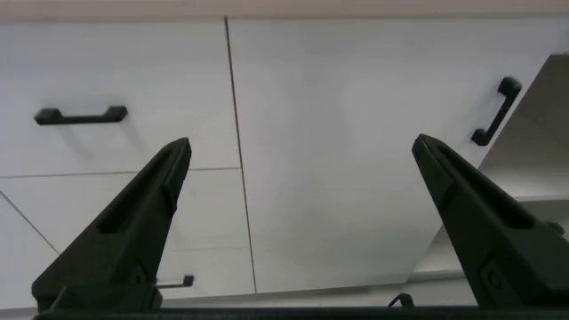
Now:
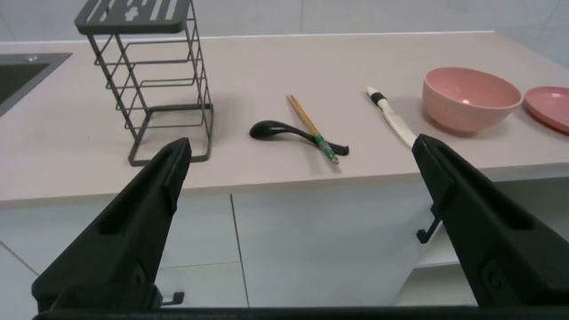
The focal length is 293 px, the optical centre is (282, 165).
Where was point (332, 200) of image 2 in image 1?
[366, 52]
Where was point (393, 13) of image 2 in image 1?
out of view
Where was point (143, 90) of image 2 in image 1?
out of view
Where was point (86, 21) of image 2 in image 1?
out of view
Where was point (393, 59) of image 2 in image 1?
out of view
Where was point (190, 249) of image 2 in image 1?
[176, 136]
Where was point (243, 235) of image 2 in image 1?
[244, 113]
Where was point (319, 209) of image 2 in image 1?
[348, 70]
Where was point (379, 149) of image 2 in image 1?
out of view
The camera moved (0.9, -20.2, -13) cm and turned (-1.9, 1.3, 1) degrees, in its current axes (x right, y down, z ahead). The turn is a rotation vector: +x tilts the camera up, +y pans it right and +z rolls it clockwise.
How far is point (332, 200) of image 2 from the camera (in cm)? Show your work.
Same point in image 1: (366, 52)
Lens distortion: small
Without the rotation = (366, 52) rotated by (1.9, -1.3, -1) degrees = (358, 40)
Shift in y = 40 − 200 = -160 px
Pixels from centre = 40 − 165 = -125 px
Depth = (focal length × move down − pixels from centre × move ahead) / shift = (293 × (-20.2) − (-125) × (-13)) / (-160) = (-5918.6 − 1625) / (-160) = -7543.6 / (-160) = 47.1 cm
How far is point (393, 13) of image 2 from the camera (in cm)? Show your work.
Same point in image 1: out of view, so can't triangulate
Depth ≈ 86.2 cm
